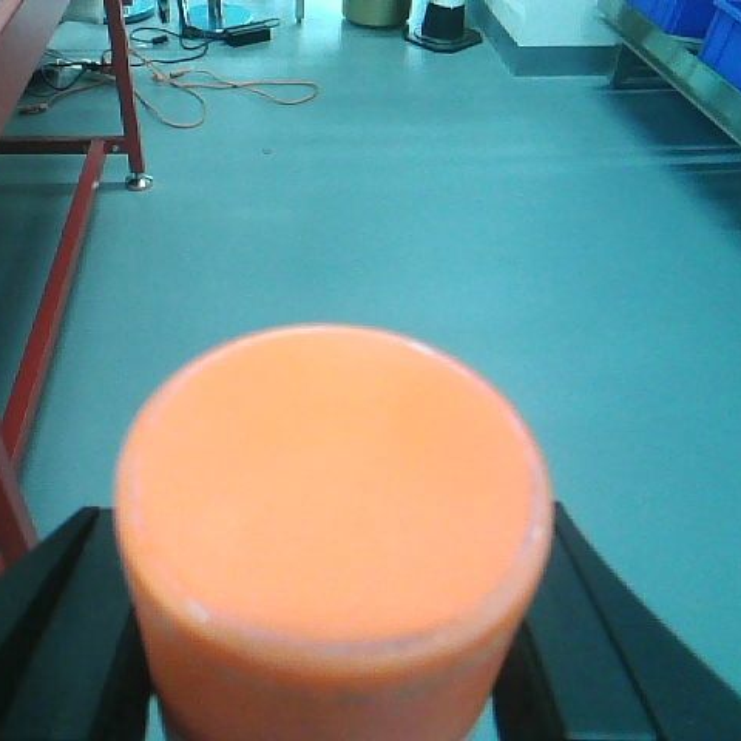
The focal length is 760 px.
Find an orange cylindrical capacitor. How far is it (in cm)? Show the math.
Pixel: (335, 480)
Opposite edges: (116, 532), (551, 532)
Span in pixels = 551 − 116 = 435 px
Real span ≈ 4.9 cm
Depth = focal length × real span ÷ span in pixels = 760 × 4.9 ÷ 435 = 8.6 cm
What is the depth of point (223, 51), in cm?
274.3
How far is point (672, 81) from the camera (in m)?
2.097
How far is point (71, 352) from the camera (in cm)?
161.5
